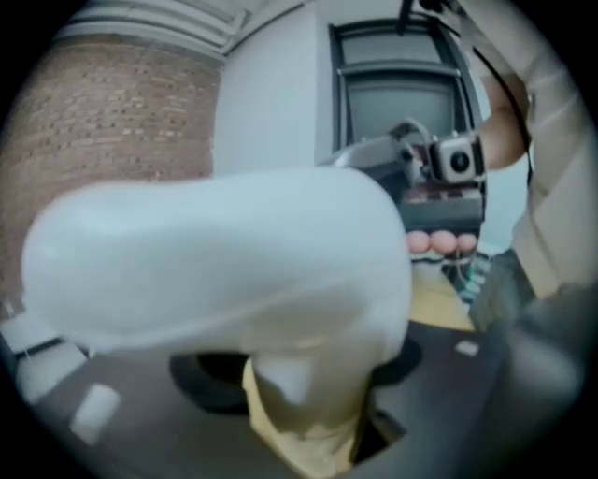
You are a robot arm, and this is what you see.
Is the spot at (291,124) or is the spot at (348,115) the farther one from the camera?

the spot at (348,115)

distance camera the spot at (363,115)
Report lengths in millimeters.

about 829 millimeters

Note to self: check how much farther the spot at (283,131) is from the camera than the spot at (175,280). Report lengths in millimeters.

about 679 millimeters

Are the camera and the spot at (214,171) separated by more than 500 millimeters?

yes

